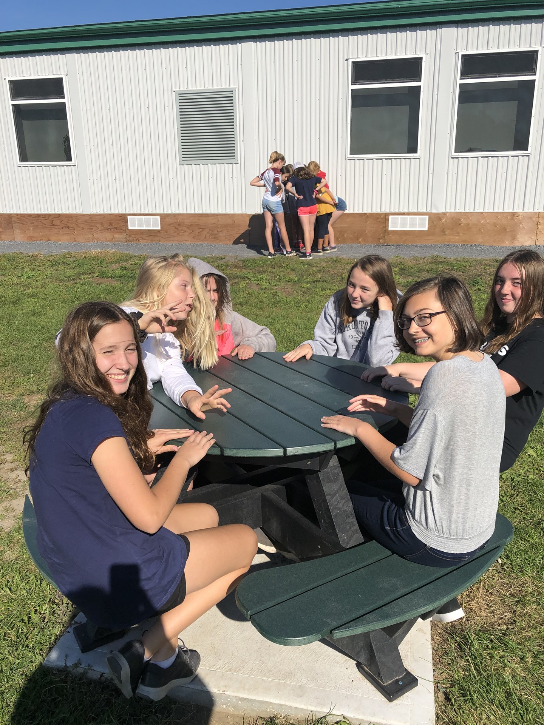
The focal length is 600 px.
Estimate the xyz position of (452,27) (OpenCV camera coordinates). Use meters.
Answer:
(3.12, -5.79, 10.33)

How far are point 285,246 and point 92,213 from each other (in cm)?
458

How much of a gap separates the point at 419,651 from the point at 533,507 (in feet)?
4.56

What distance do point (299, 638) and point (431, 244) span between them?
33.4ft

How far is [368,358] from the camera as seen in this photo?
3691mm

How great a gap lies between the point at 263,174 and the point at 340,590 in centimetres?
973

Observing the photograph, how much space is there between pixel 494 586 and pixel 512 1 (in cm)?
1021

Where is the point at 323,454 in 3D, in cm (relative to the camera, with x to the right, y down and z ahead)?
(21, 38, 245)

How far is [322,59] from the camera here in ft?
35.9

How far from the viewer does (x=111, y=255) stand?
11031mm

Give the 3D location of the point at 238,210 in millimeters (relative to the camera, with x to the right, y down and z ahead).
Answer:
(-670, -3040, 11977)

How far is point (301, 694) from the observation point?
88.6 inches

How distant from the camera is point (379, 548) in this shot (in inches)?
90.5

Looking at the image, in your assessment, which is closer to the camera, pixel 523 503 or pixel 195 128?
pixel 523 503

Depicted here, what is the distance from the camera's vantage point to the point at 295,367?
3.30 metres

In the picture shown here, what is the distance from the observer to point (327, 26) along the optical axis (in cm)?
1066

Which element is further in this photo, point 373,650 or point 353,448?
point 353,448

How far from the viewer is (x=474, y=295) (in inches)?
301

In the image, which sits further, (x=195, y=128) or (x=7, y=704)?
(x=195, y=128)

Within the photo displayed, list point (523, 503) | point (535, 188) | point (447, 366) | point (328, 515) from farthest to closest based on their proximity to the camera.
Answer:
point (535, 188) > point (523, 503) > point (328, 515) > point (447, 366)

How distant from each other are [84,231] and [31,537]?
37.5ft

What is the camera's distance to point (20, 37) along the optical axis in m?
12.1

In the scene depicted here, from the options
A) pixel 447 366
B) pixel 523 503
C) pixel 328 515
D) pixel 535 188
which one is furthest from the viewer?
pixel 535 188
